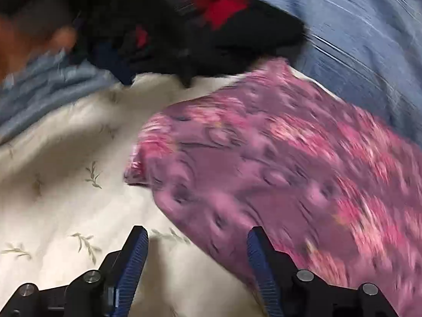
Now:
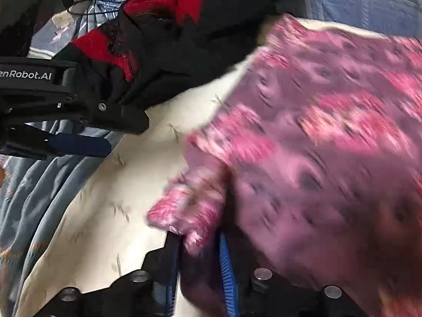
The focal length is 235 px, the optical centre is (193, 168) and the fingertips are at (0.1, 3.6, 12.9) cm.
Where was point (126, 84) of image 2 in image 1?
[135, 47]
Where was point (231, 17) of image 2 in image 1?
[243, 40]
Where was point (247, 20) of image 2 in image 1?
[254, 48]
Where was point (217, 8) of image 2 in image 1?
[236, 29]
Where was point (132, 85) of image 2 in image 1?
[144, 50]
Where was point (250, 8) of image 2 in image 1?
[260, 41]
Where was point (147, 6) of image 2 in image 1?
out of view
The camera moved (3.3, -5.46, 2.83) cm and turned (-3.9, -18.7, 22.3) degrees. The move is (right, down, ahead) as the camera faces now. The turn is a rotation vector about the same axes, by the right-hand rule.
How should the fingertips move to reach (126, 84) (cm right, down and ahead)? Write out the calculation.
Same point in image 1: (135, 47)
Lens distortion: too large to triangulate
Depth ≈ 23.1 cm
Right of the camera ≈ -7.2 cm
Down from the camera ≈ -9.0 cm
From the fingertips = (right, down, depth) - fingertips = (-7.2, -9.0, 23.1) - (0.1, 3.6, 12.9) = (-7.3, -12.6, 10.2) cm
Between the fingers? no
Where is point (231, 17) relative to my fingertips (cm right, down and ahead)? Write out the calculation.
Same point in image 1: (243, 40)
Lens distortion: large, but it has little effect on this depth
With the camera's turn undone = (243, 40) rotated by (3.9, 18.7, -22.3) degrees = (267, -22)
Parallax in y = -22 - 17 = -39 px
Pixels from centre = -22 - 168 = -190 px
Depth = (focal length * move down - pixels from centre * move ahead) / parallax = (235 * (-5.46) - (-190) * 2.83) / (-39) = (-1283.1 - (-537.7)) / (-39) = -745.4 / (-39) = 19.1 cm
Right of the camera ≈ 3.6 cm
Down from the camera ≈ -14.7 cm
From the fingertips = (right, down, depth) - fingertips = (3.6, -14.7, 19.1) - (0.1, 3.6, 12.9) = (3.5, -18.3, 6.2) cm
Between the fingers? no
